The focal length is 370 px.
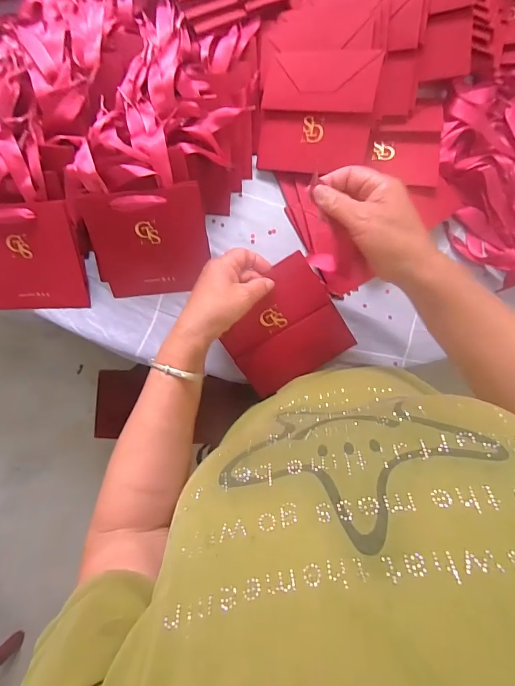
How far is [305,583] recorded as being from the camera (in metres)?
0.19

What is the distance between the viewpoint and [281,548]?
20.5cm

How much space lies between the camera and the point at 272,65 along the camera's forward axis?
0.45 metres

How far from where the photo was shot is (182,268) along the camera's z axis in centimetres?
47.4

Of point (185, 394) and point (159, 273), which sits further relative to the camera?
point (159, 273)

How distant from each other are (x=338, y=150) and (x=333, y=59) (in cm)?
10.7

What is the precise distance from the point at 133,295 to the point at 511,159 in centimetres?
51.8

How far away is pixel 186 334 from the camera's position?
1.155ft

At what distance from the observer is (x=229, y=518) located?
223mm

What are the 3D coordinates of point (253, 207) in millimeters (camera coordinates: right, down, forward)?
(-6, -189, 496)

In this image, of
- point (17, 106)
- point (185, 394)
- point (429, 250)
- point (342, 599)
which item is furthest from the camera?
point (17, 106)

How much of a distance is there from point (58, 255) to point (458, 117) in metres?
0.55

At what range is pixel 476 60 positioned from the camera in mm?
463

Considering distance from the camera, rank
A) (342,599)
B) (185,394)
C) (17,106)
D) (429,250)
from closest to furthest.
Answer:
(342,599) < (429,250) < (185,394) < (17,106)

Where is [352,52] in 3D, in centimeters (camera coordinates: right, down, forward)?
(11.3, -35.0, 41.8)

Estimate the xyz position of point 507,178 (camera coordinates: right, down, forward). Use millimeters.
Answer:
(312, -207, 453)

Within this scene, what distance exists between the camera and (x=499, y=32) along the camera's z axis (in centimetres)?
45.7

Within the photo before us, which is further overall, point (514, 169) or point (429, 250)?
point (514, 169)

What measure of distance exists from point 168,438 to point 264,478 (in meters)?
0.14

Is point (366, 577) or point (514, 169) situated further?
point (514, 169)

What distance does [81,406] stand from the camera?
1.44m

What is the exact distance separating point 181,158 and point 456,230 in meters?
0.36

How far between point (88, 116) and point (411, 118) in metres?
0.42
